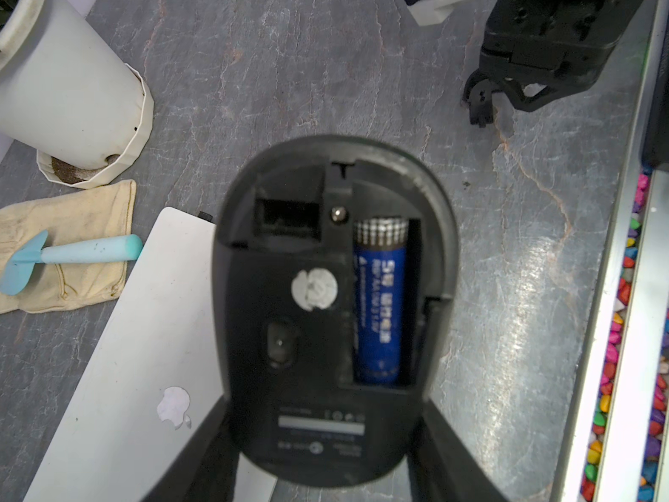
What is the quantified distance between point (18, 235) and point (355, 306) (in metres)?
0.465

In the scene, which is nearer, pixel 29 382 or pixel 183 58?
pixel 29 382

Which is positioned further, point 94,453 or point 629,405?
point 94,453

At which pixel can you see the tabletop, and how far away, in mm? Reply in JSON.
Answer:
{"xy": [300, 61], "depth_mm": 324}

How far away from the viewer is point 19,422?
0.279 meters

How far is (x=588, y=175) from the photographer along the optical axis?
24.7cm

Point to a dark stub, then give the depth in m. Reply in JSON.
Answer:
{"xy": [205, 215], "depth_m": 0.299}

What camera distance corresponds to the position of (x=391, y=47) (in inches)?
12.09

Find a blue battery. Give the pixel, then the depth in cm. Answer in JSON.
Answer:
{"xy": [380, 305], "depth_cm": 7.2}

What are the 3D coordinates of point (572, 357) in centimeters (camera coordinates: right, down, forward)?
(17.1, 7.1, 22.0)

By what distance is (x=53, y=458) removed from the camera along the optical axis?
0.838ft

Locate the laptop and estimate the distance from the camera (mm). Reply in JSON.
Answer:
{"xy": [150, 331], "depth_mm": 267}

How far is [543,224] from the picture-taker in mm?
243

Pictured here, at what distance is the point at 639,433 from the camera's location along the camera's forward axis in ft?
0.681

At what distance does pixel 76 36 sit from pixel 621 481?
0.540 metres

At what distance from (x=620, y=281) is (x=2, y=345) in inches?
23.80

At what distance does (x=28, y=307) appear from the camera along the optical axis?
29.8 cm

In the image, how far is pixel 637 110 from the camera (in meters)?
0.253

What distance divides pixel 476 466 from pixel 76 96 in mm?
388

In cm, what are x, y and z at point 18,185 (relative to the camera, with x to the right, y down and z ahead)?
(-43.0, -8.3, 35.8)

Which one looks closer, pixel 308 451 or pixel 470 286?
pixel 308 451

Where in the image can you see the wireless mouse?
(283, 269)
